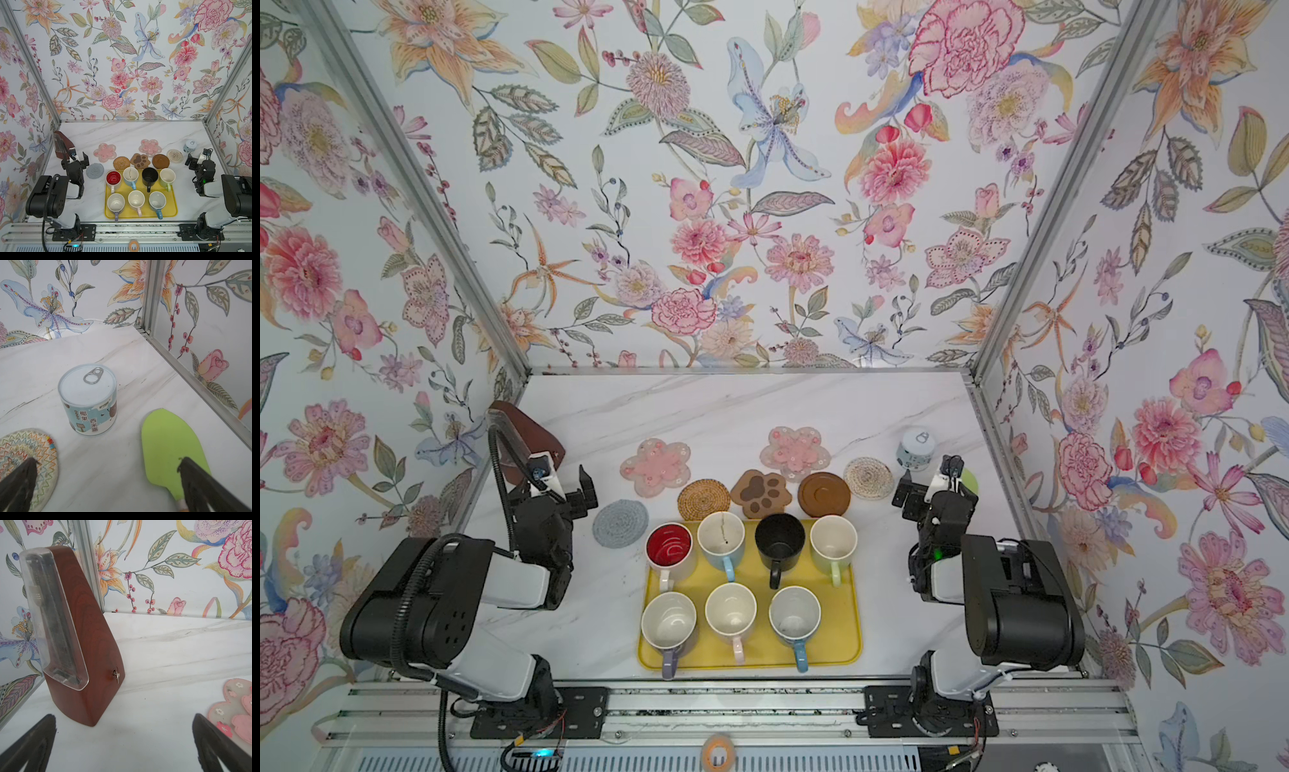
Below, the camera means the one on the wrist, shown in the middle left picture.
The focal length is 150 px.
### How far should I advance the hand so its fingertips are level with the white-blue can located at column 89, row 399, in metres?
Roughly 0.080m ahead of the tips.

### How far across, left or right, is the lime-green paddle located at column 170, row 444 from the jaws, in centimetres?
That's 8.0cm right.

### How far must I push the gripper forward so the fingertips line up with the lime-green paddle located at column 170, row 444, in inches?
Still 2.6in.

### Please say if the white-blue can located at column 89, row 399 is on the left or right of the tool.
Looks like left.

